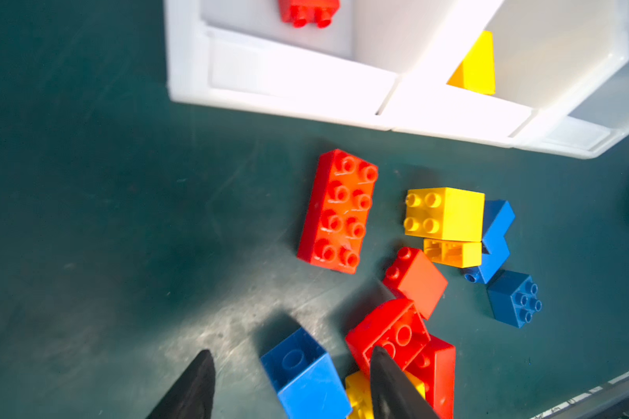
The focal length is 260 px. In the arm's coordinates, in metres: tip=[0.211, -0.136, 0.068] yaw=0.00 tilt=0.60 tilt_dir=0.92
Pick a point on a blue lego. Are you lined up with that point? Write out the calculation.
Blue lego: at (299, 366)
Spot straight below the gripper: (247, 297)
Offset right in the picture ≈ 0.022 m
Offset up in the picture ≈ -0.030 m
Picture right, in the arm's axes = (cos(yaw), sin(yaw)) = (cos(0.00), sin(0.00)) = (1.000, 0.000)
Picture up, in the arm's axes = (-sin(yaw), cos(yaw)) = (0.000, 1.000)
Move = offset right * picture right + offset up * picture up = 0.022 * (1.000, 0.000) + (-0.030) * (0.000, 1.000) = (0.022, -0.030) m
Target = tip + move = (0.211, -0.136) + (0.022, -0.030) = (0.233, -0.166) m
Distance to move = sqrt(0.022^2 + (-0.030)^2) = 0.037 m
Lined up (within 0.02 m)? 0.037 >= 0.02, so no
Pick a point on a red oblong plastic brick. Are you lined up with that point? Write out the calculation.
Red oblong plastic brick: at (393, 328)
Spot straight below the gripper: (247, 297)
Offset right in the picture ≈ 0.090 m
Offset up in the picture ≈ -0.026 m
Picture right, in the arm's axes = (cos(yaw), sin(yaw)) = (cos(0.00), sin(0.00)) = (1.000, 0.000)
Picture up, in the arm's axes = (-sin(yaw), cos(yaw)) = (0.000, 1.000)
Move = offset right * picture right + offset up * picture up = 0.090 * (1.000, 0.000) + (-0.026) * (0.000, 1.000) = (0.090, -0.026) m
Target = tip + move = (0.211, -0.136) + (0.090, -0.026) = (0.301, -0.162) m
Distance to move = sqrt(0.090^2 + (-0.026)^2) = 0.094 m
Lined up (within 0.02 m)? 0.094 >= 0.02, so no
